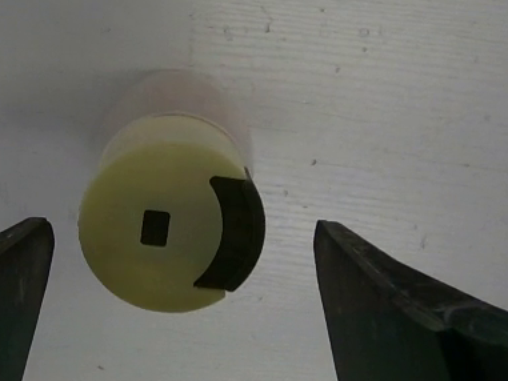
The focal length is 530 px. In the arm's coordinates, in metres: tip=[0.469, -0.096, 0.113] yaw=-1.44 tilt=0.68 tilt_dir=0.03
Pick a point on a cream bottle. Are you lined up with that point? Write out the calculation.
Cream bottle: pixel (160, 235)
Going straight down, the gripper lands at: (180, 231)
Gap right in the picture: about -0.006 m
Gap up in the picture: about 0.005 m
Picture right, in the arm's axes = (cos(yaw), sin(yaw)) = (cos(-1.44), sin(-1.44)) = (0.130, -0.991)
Picture up, in the arm's axes = (-sin(yaw), cos(yaw)) = (0.991, 0.130)
Move = gap right * picture right + gap up * picture up = -0.006 * (0.130, -0.991) + 0.005 * (0.991, 0.130) = (0.004, 0.007) m
New position = tip + move = (0.469, -0.096) + (0.004, 0.007) = (0.473, -0.089) m
Length of the move = sqrt(0.004^2 + 0.007^2) = 0.008 m
Lined up (within 0.02 m)? 0.008 < 0.02, so yes
